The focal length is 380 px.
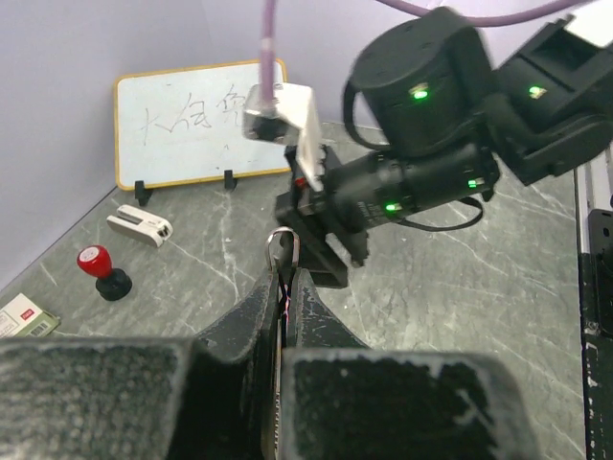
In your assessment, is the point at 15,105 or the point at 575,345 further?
the point at 15,105

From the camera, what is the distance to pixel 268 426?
75 mm

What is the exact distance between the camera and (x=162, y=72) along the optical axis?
0.650 metres

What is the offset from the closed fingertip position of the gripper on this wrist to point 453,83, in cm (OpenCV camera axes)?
(8.1, -10.2, 5.9)

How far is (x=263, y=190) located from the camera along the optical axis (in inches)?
24.41

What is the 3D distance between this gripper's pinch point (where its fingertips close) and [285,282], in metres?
0.026

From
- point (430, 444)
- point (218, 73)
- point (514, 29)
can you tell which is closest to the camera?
point (430, 444)

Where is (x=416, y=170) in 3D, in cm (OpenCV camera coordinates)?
(7.5, -4.2, 25.4)

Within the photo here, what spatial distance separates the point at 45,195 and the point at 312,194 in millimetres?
517

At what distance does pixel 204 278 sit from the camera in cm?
50.5

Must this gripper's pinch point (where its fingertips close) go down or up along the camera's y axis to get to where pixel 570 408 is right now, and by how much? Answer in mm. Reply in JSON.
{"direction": "down", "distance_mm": 149}

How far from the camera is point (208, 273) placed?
1.676ft

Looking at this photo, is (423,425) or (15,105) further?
(15,105)

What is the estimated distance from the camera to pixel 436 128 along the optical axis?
0.722 ft

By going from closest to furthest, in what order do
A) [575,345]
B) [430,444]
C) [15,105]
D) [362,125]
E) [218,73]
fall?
1. [430,444]
2. [575,345]
3. [15,105]
4. [218,73]
5. [362,125]

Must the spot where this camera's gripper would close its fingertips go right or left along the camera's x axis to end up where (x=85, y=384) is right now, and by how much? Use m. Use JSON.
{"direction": "left", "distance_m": 0.020}

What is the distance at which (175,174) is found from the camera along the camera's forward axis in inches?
24.18

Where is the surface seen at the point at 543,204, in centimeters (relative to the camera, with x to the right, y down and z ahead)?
(34.3, -4.0, 53.6)

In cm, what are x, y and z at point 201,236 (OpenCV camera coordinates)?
(-15.5, 0.5, 56.0)

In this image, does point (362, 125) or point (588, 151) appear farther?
point (362, 125)

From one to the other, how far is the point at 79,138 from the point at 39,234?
16.5 cm

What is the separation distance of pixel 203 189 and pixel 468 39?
0.513 metres

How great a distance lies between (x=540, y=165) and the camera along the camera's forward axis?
0.231 m

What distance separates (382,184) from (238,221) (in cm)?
34.5

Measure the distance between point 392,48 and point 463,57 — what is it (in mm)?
40

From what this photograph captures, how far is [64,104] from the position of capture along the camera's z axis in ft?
1.866

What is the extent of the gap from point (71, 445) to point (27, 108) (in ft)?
2.125
